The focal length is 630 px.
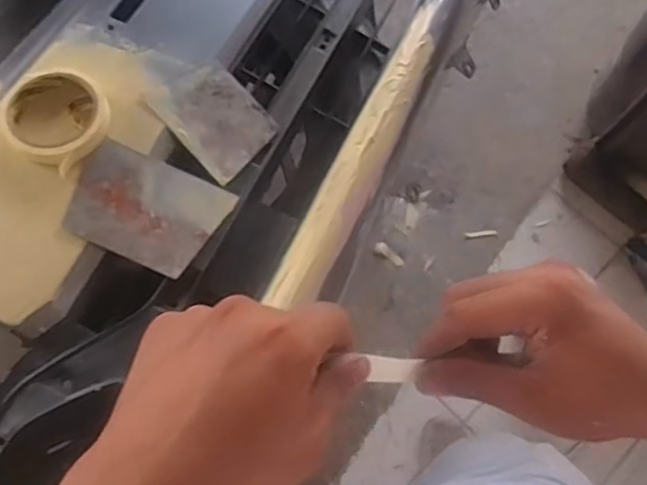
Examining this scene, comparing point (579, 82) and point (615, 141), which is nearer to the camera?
point (615, 141)

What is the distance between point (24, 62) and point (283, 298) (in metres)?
0.372

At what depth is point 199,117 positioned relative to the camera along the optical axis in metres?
0.635

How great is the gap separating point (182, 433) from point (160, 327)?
0.198 feet

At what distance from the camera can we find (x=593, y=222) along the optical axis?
1716mm

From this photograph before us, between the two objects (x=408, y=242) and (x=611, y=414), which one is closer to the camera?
(x=611, y=414)

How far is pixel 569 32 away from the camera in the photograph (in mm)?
1878

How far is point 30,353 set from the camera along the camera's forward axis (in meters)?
0.568

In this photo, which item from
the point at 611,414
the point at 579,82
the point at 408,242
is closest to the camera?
the point at 611,414

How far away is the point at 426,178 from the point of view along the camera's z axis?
170.1 cm

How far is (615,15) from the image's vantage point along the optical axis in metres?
1.868

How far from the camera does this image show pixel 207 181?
615 millimetres

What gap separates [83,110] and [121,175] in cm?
7.6

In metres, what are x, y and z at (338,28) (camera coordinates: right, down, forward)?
(0.018, -0.245, 0.722)

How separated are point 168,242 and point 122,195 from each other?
0.207 ft

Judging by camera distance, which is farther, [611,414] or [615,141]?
[615,141]

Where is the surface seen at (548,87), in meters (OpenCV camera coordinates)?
(0.664, -0.456, 1.857)

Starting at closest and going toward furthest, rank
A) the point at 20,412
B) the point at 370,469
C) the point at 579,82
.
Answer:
the point at 20,412 < the point at 370,469 < the point at 579,82

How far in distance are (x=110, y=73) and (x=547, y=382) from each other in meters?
0.512

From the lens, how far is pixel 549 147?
1.786 metres

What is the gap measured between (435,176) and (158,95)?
1.157 meters

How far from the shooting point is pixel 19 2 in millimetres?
760

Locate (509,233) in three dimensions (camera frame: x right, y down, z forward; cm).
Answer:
(48.3, -2.3, 163.6)
